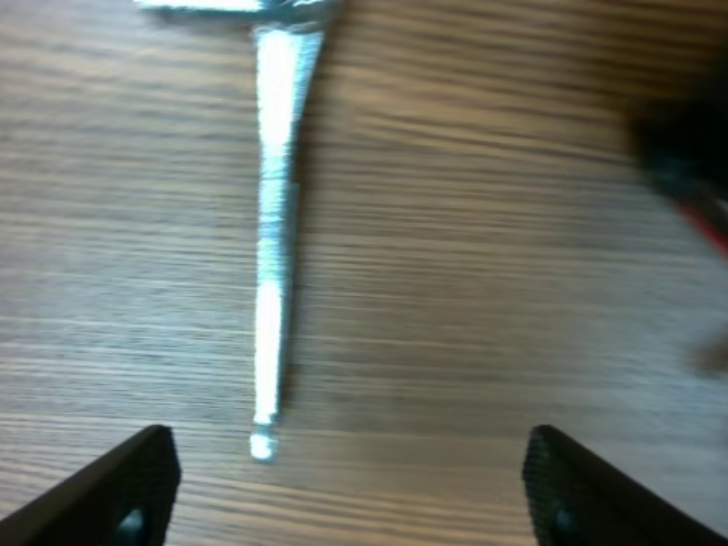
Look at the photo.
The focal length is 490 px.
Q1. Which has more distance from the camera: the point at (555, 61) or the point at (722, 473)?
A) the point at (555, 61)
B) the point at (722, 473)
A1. B

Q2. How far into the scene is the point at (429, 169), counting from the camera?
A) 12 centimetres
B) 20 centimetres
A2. A

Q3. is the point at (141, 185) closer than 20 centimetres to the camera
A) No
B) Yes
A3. B

